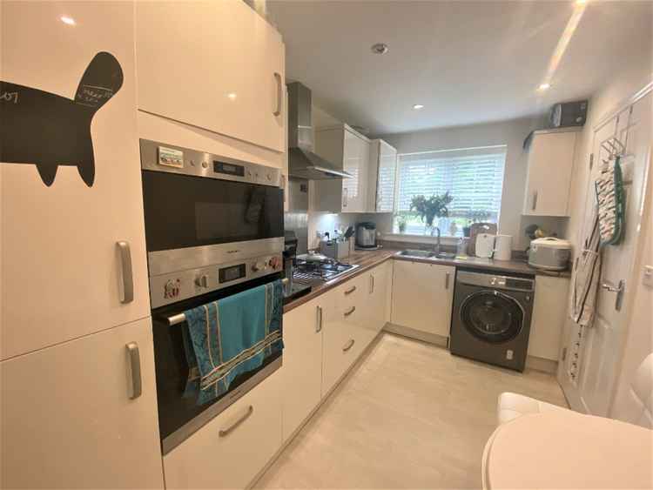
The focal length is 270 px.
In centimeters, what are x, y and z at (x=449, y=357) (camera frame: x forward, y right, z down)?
(263, 120, 109)

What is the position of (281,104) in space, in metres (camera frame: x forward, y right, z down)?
(1.22, -0.20, -0.63)

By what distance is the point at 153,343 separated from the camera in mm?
809

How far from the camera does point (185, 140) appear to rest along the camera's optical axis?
854 millimetres

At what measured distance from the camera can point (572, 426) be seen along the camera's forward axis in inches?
31.9

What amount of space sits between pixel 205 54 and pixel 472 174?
311 cm

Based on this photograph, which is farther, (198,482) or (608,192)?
(608,192)

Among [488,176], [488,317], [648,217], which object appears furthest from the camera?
[488,176]

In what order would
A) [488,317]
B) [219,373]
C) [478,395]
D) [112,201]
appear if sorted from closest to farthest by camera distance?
[112,201], [219,373], [478,395], [488,317]

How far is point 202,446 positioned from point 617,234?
2.20m

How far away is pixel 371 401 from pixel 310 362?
0.74m

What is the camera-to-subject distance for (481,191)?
3131 millimetres

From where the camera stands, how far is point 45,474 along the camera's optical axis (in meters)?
0.63

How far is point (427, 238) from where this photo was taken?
3430 mm

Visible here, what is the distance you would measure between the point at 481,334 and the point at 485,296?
37cm

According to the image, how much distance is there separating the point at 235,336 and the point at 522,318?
8.01ft

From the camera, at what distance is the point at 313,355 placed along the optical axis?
164 centimetres

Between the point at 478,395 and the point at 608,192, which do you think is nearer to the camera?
the point at 608,192

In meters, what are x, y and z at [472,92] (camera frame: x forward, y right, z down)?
(2.18, 1.17, -1.23)

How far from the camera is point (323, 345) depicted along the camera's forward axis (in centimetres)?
174

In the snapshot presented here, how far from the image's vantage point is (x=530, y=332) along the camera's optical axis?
7.82ft

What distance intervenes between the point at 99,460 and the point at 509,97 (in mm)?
3157

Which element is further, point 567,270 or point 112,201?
point 567,270
